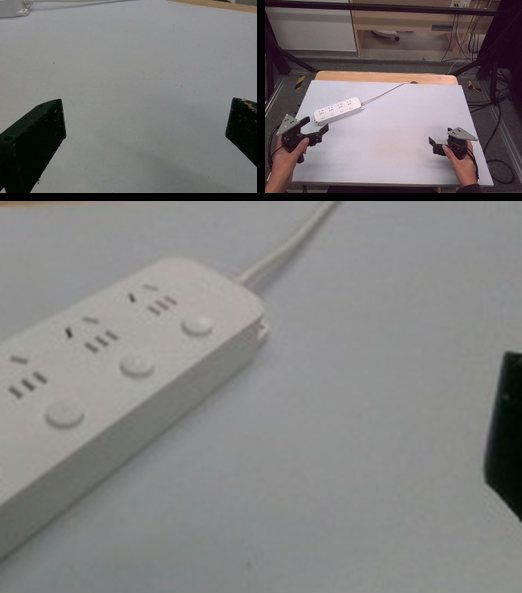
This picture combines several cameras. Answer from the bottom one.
- How far from the camera would you say the power strip at (101,384) is? (in cm)
= 23.9
- Pixel (47,420) is how far from the camera? (in cm)
= 21.8
- Is pixel (376,226) less than 78 cm away from where the picture was taken?
= yes
- What distance separates pixel (371,291) from the camera? (in cm)
= 39.6
- Could you estimate how far pixel (208,417) is from the camera? (in cm)
= 28.3
- Distance of pixel (208,338) from the lens? (in cm)
= 27.7
- How far off is pixel (267,387) from whoever took this picture? (in cm)
= 30.7
